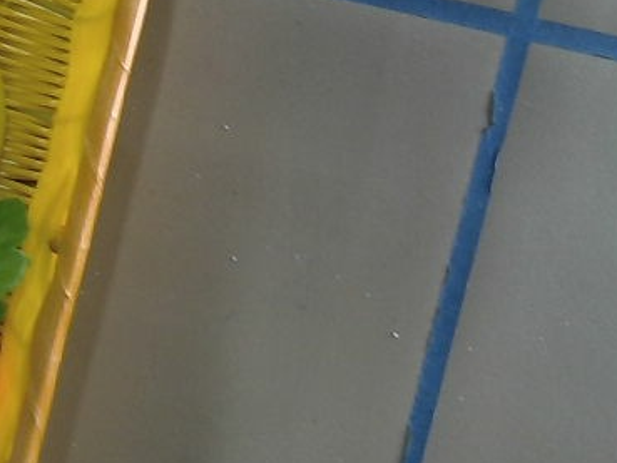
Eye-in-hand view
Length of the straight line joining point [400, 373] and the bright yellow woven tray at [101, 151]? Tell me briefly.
Somewhere around 6.4 in.
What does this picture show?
It shows a plain grey surface with crossing strips of blue tape, and the edge of a yellow woven basket with something green in it at the left.
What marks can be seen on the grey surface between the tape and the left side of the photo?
It has a few tiny pale specks scattered over it.
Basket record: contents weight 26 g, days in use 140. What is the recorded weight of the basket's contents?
26 g
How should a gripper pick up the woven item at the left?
Gently by its rim, keeping it level.
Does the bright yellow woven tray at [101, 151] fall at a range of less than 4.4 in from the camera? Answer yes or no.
no
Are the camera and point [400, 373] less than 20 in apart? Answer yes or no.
yes
